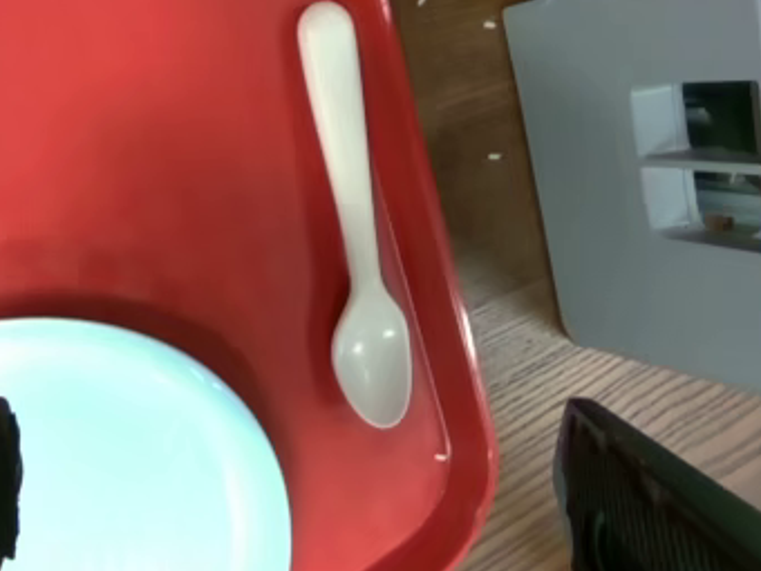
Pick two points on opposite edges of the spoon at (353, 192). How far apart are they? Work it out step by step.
Real span: about 15.8 cm
Endpoints: (334, 3), (378, 426)
Apparent span = sqrt((378 - 334)^2 + (426 - 3)^2) = 425 px
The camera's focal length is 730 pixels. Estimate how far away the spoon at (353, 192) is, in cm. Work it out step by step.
Distance = focal length * real span / apparent span = 730 * 15.8 / 425 = 27.1 cm
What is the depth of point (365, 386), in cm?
27.3
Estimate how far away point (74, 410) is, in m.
0.228
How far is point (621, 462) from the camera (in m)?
0.077
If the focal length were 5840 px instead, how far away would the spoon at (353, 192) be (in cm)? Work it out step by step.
Distance = focal length * real span / apparent span = 5840 * 15.8 / 425 = 217.1 cm
